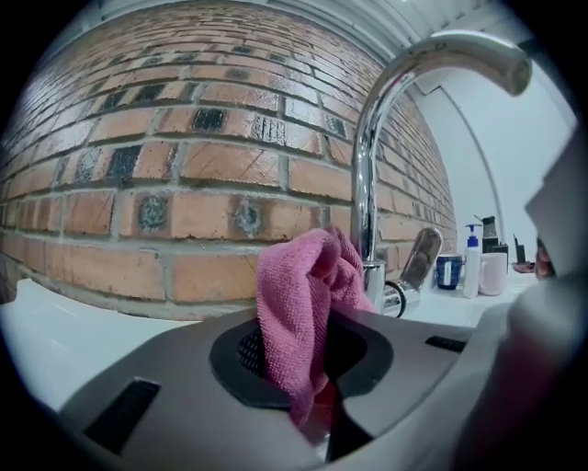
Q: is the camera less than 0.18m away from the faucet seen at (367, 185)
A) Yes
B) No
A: A
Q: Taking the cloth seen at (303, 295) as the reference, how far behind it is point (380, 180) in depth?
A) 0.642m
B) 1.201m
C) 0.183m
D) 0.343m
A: C
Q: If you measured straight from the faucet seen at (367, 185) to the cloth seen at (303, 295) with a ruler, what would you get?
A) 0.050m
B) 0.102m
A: B
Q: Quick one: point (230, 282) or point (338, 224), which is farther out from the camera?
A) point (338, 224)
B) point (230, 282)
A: A
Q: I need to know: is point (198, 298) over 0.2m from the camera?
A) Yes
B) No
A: B
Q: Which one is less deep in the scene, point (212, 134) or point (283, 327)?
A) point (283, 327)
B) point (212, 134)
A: A
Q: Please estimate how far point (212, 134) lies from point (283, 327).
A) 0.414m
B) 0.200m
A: B
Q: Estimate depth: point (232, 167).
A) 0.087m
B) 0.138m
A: B
